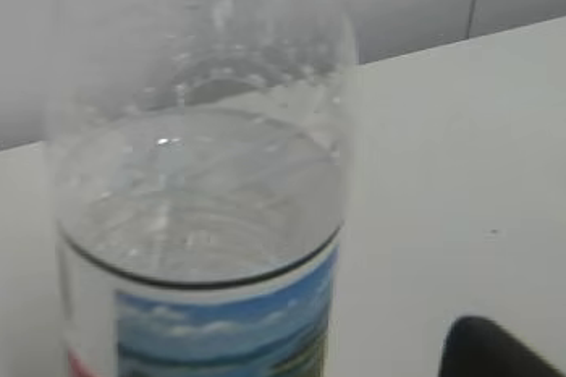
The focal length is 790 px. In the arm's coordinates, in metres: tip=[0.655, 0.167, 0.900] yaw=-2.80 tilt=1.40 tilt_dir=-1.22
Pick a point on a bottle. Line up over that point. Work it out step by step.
Bottle: at (199, 180)
Going straight down, the gripper lands: below the image
Error right in the image: about 0.000 m
Error up in the image: about 0.034 m
Image right, in the arm's axes = (cos(yaw), sin(yaw)) = (cos(-2.80), sin(-2.80)) = (-0.942, -0.335)
Image up, in the arm's axes = (-sin(yaw), cos(yaw)) = (0.335, -0.942)
Move = error right * image right + error up * image up = 0.000 * (-0.942, -0.335) + 0.034 * (0.335, -0.942) = (0.011, -0.032) m
Goal = tip + move = (0.655, 0.167) + (0.011, -0.032) = (0.666, 0.135) m
Distance to move = sqrt(0.011^2 + (-0.032)^2) = 0.034 m
Already lined up (within 0.02 m)? 0.034 >= 0.02, so no
